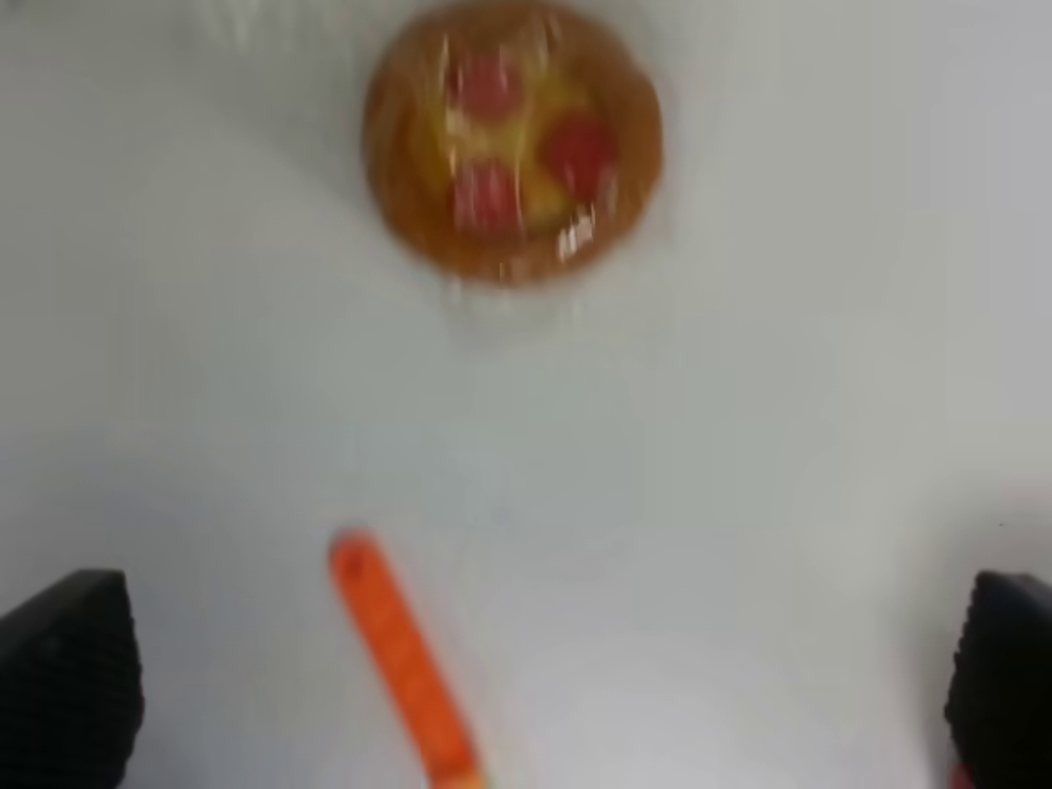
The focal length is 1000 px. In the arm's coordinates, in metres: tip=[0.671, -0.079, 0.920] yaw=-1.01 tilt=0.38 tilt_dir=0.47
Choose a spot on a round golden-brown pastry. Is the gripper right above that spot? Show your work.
Round golden-brown pastry: pixel (513, 130)
Going straight down, the gripper lands at: (496, 488)
Error right in the picture ~ 0.003 m
Error up in the picture ~ 0.091 m
Picture right, in the arm's axes = (cos(yaw), sin(yaw)) = (cos(-1.01), sin(-1.01)) = (0.532, -0.847)
Picture up, in the arm's axes = (-sin(yaw), cos(yaw)) = (0.847, 0.532)
Move = error right * picture right + error up * picture up = 0.003 * (0.532, -0.847) + 0.091 * (0.847, 0.532) = (0.079, 0.046) m
Goal = tip + move = (0.671, -0.079) + (0.079, 0.046) = (0.750, -0.033) m
Distance to move = sqrt(0.079**2 + 0.046**2) = 0.091 m
Lined up (within 0.02 m)? 0.091 >= 0.02, so no
